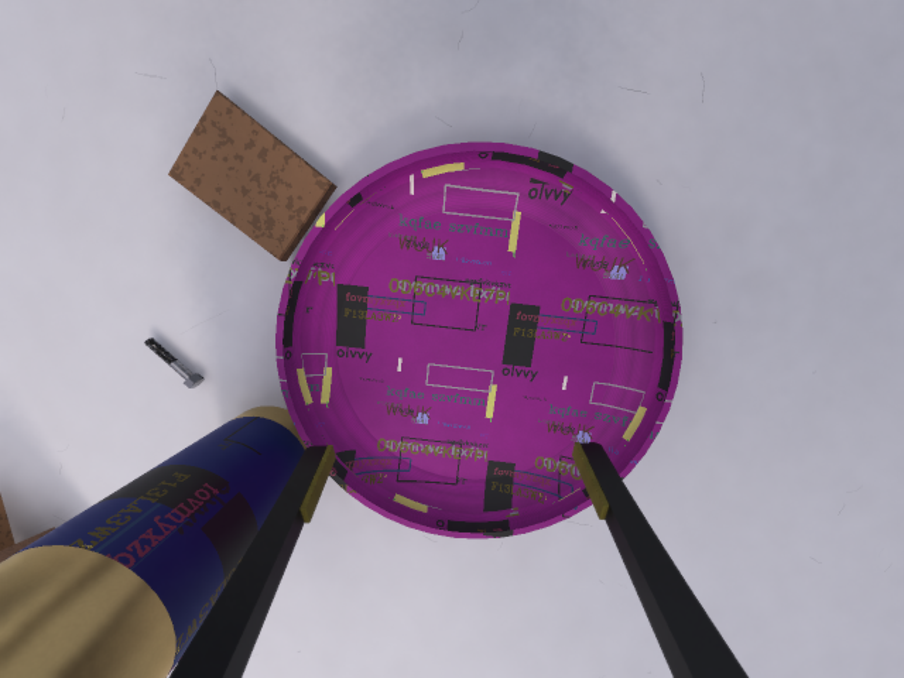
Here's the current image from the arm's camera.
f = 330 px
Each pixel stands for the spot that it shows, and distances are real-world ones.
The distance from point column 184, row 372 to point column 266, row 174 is 4.6 inches.
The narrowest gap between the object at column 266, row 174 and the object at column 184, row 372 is 3.2 inches.
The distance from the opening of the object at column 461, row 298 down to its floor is 0.7 inches.
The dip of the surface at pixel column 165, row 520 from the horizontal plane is 90°.
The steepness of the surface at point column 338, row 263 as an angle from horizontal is 28°.
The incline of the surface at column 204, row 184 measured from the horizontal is 0°.
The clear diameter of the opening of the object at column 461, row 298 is 7.5 inches.
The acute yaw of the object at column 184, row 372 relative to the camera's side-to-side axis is 46°.
